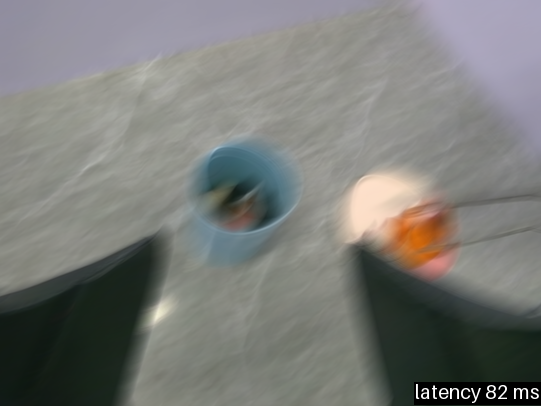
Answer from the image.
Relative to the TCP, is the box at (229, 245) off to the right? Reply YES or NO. NO
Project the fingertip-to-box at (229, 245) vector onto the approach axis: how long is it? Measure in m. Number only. 0.13
